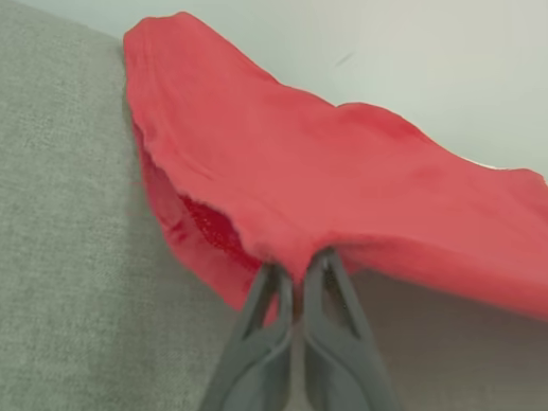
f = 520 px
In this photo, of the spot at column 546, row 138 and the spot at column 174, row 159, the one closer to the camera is the spot at column 174, row 159.
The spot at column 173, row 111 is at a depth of 10.4 in.
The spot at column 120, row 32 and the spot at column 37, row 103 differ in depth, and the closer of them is the spot at column 37, row 103.
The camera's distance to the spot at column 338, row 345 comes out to 3.1 in.
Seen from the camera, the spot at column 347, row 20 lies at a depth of 21.1 in.
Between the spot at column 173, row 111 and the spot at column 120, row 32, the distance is 11.4 in.
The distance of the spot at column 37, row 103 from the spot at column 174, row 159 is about 2.8 in.
